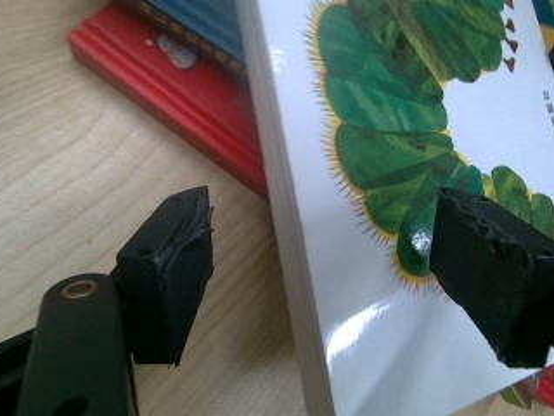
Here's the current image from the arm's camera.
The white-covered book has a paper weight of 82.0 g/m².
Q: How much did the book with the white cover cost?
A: Can't tell from the photo
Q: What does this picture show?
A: A robot gripper with black fingers is reaching around the edge of a white book with a green caterpillar on its cover, beside red and blue books on a light wooden surface.
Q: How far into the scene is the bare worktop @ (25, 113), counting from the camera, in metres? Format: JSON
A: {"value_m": 0.113}
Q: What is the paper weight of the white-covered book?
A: 82.0 g/m²
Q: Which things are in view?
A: Books, black gripper fingers, a wooden surface
